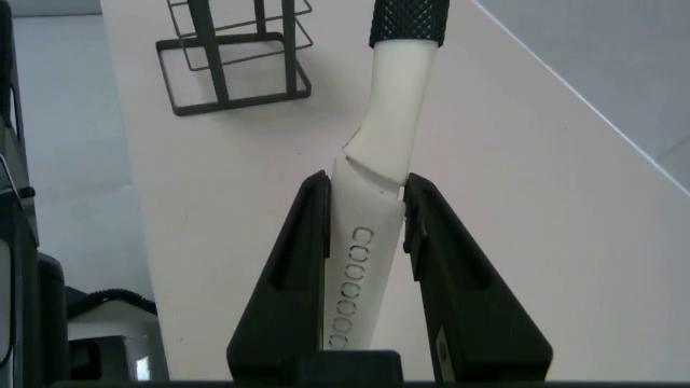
### Checking: how far is point <676, 126> from my camera right now? Tell me briefly.
Roughly 41.1 centimetres from the viewpoint.

### What's the distance from my viewpoint to point <469, 216>? Tell me briefly.
The depth is 32.4 centimetres.

### Who's farther from the camera here, point <592, 206> or point <540, 300>? Tell me briefly.
My answer is point <592, 206>.

### For point <355, 327> and point <335, 142>, whose distance to the camera is larger? Tell me briefly.
Point <335, 142> is farther.

### Camera-to-point <187, 40> range? Tell me briefly.
Point <187, 40> sits about 40.9 centimetres away.

### Point <469, 216> to point <335, 142>, how far? Tell me briefly.
About 14.6 centimetres.

